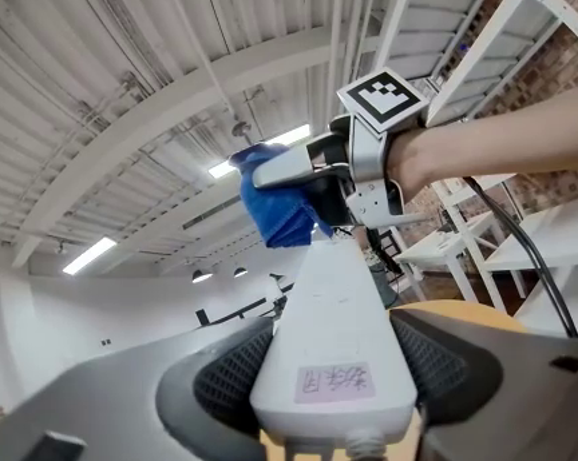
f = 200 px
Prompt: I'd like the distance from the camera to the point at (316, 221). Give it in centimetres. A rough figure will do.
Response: 20

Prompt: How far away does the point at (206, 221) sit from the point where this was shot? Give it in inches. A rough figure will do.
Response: 142

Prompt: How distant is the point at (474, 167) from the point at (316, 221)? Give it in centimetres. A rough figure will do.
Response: 16

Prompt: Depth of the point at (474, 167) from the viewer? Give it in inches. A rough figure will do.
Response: 5

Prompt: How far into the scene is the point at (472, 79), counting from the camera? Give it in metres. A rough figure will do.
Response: 0.50

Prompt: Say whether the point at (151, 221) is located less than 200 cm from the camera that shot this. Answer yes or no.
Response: No.

